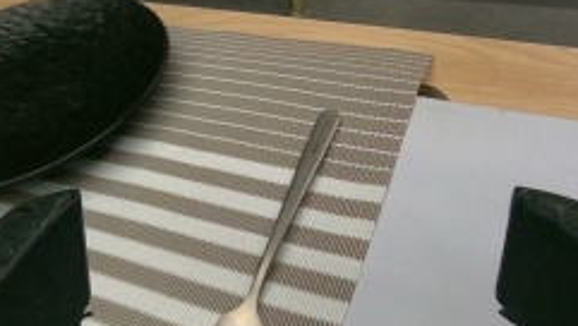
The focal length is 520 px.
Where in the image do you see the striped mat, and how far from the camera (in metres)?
(209,118), 0.319 metres

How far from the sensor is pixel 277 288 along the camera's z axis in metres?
0.235

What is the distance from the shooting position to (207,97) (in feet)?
1.096

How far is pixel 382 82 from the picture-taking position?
32.8 cm

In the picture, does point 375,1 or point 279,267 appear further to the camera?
point 375,1

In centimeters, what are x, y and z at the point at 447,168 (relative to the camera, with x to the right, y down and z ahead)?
(8.1, 0.3, 27.5)

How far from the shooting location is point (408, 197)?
264 millimetres

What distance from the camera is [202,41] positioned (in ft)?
1.275

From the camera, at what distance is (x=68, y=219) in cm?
8.5

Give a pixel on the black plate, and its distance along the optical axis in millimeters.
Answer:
(10,92), 349 millimeters

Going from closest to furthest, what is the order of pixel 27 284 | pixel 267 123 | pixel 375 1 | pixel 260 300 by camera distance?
pixel 27 284 → pixel 260 300 → pixel 267 123 → pixel 375 1

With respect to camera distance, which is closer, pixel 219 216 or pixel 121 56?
pixel 219 216

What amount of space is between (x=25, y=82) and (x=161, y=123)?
0.116 meters

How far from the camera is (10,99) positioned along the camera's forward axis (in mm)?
344

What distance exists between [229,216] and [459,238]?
111 mm

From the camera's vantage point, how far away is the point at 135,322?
229 millimetres

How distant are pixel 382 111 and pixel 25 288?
0.260 meters

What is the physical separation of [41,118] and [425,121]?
23.7 cm

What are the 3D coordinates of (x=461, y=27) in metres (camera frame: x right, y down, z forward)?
(0.442, -0.348, 1.390)
